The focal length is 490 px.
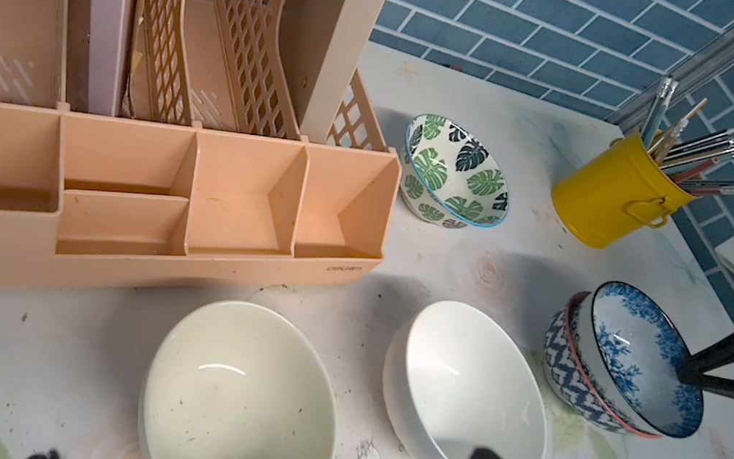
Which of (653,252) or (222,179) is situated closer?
(222,179)

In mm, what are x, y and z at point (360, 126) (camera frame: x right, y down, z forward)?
(-9, -89, 453)

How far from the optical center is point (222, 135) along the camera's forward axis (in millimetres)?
289

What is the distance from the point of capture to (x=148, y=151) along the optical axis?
28.8 centimetres

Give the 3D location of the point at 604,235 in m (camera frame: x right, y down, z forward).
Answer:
(0.273, 0.001, 0.660)

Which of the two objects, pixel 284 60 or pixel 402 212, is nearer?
pixel 284 60

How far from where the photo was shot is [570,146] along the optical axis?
2.572 ft

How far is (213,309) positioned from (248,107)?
7.56 inches

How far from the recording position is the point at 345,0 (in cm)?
27.6

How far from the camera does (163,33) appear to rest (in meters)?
0.360

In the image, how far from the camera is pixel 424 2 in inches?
24.96

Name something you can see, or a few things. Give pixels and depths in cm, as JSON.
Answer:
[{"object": "orange-red geometric bowl", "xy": [561, 353], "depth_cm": 47.1}]

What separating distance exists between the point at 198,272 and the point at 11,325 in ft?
0.377

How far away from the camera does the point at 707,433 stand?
625mm

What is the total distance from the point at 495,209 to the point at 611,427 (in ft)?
0.618

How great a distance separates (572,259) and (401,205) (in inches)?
9.73

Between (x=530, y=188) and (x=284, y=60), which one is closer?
(x=284, y=60)

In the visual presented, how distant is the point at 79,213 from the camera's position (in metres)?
0.271
